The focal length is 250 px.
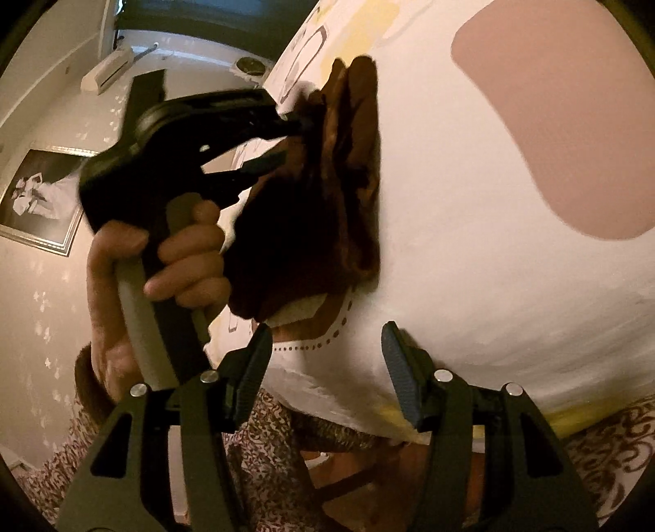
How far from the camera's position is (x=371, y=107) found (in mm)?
182

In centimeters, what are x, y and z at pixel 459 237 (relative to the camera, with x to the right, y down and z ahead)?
(6.4, -1.3, 10.9)

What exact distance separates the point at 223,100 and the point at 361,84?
14.5 centimetres

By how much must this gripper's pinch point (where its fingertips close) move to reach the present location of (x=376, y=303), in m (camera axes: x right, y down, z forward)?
(0.029, -0.013, 0.021)

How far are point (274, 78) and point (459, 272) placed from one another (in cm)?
130.3

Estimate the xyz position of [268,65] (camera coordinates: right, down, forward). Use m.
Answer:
(-0.659, -2.198, 2.082)

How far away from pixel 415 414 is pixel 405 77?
9.00 inches

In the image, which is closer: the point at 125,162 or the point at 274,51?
the point at 125,162

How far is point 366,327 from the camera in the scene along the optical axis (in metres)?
0.153

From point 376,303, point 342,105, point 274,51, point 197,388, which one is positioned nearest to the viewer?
point 197,388

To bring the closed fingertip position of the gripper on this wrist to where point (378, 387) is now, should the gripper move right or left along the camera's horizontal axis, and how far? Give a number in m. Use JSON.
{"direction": "right", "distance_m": 0.030}

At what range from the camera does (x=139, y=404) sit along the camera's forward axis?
0.180 ft

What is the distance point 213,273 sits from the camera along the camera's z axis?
0.381 feet

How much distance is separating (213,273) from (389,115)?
172mm

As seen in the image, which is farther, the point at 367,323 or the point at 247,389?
the point at 367,323

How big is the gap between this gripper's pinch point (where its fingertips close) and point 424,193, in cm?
9.5

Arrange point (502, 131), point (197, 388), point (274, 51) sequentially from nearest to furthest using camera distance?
1. point (197, 388)
2. point (502, 131)
3. point (274, 51)

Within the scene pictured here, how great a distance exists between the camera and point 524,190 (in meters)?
0.080

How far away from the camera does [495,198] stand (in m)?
0.093

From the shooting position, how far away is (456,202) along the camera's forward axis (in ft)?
0.371

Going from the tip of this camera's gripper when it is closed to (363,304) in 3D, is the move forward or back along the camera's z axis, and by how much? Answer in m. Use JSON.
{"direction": "forward", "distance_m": 0.029}

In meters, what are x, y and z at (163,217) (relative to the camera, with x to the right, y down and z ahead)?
(-0.079, -0.022, 0.101)

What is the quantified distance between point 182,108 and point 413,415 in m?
0.154

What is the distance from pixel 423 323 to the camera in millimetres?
119

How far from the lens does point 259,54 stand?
2.057 metres

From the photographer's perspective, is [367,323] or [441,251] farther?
[367,323]

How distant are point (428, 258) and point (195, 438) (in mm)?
126
